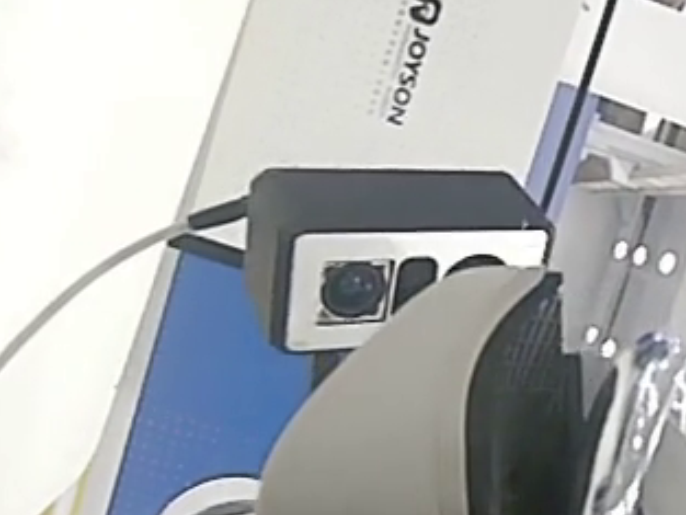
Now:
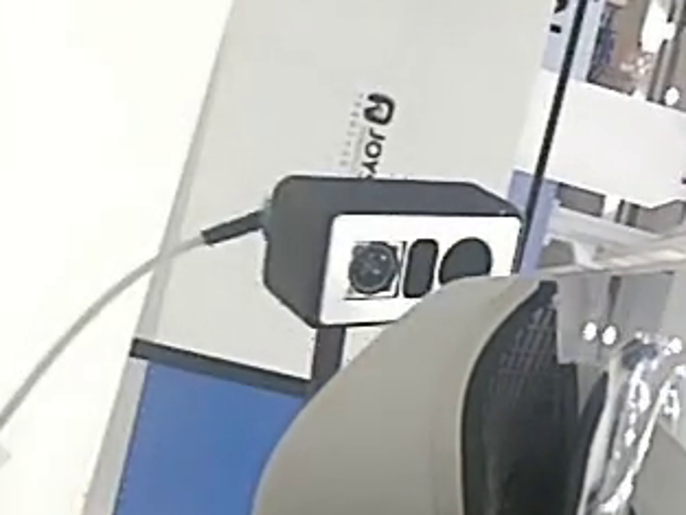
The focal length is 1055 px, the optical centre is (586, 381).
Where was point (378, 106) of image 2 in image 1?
[425, 5]
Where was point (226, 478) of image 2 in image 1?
[250, 373]
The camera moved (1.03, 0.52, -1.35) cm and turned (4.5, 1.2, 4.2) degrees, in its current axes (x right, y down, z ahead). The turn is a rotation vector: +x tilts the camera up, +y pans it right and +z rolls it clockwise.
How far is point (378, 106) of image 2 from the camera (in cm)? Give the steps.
Same point in image 1: (425, 5)
Lens distortion: small
Without the rotation = (425, 5) rotated by (-4.5, -1.2, -4.2) degrees = (383, 108)
Shift in x = 383 - 378 = 5 px, too small to triangulate
Depth by eye ≈ 316.8 cm
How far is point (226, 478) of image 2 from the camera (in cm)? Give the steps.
Same point in image 1: (250, 373)
Lens distortion: small
Without the rotation = (250, 373) rotated by (-4.5, -1.2, -4.2) degrees = (228, 482)
Shift in y = 482 - 478 = 4 px, too small to triangulate
Depth by eye ≈ 323.7 cm
